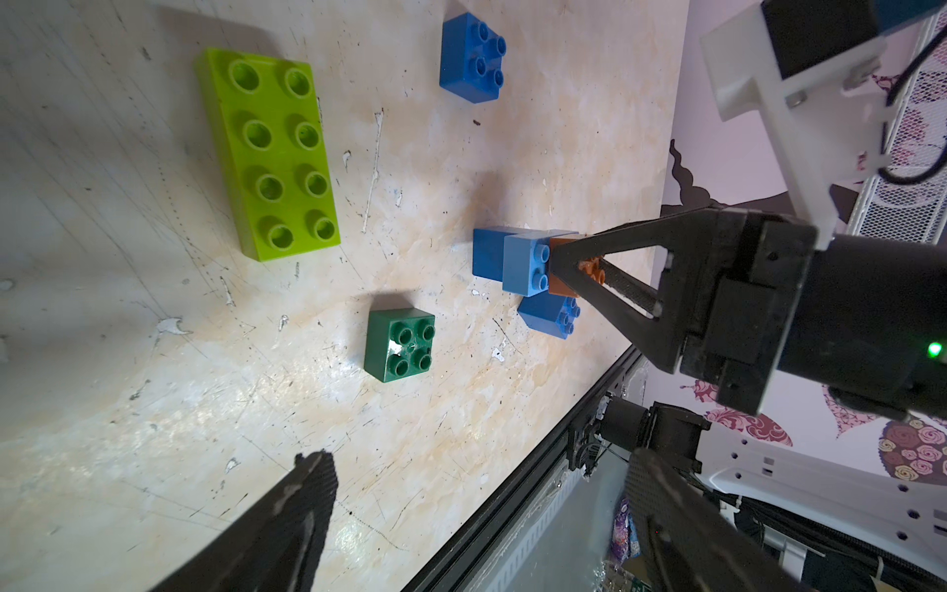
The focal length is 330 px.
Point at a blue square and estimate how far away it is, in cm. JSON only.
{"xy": [471, 46], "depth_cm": 17.9}
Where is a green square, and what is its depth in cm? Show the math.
Position in the image: (399, 338)
Endpoints: (366, 342), (431, 348)
Apparent size = sqrt((431 - 366)^2 + (348 - 342)^2) = 65 px
True size ≈ 3.6 cm
Depth = focal length * true size / apparent size = 330 * 3.6 / 65 = 18.3 cm
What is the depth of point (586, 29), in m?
0.305
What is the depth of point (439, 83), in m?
0.189
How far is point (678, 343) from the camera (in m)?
0.142
